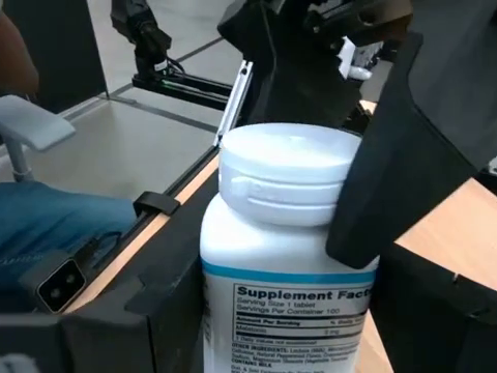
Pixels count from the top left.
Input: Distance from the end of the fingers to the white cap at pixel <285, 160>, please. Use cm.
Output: 4.1
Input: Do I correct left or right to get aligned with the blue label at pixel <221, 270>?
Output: left
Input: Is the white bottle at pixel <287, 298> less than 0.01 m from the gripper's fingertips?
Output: No
